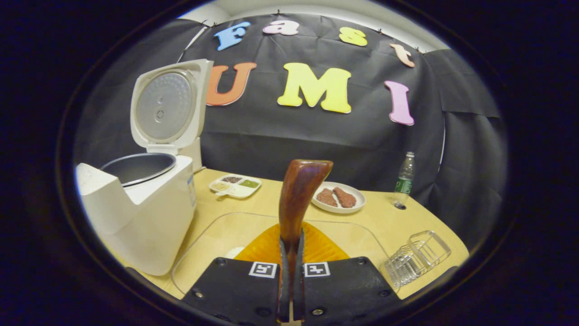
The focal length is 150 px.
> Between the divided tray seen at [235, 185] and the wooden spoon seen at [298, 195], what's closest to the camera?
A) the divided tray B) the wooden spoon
B
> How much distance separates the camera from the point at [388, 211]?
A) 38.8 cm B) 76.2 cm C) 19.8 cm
A
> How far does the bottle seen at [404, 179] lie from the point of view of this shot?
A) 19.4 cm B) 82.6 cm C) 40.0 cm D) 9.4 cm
C
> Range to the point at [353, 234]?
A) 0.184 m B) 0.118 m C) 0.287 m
C
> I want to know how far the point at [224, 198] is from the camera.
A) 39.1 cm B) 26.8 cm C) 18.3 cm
A
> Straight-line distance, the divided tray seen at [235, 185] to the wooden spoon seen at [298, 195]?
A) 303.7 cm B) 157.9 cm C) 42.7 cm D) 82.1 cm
C
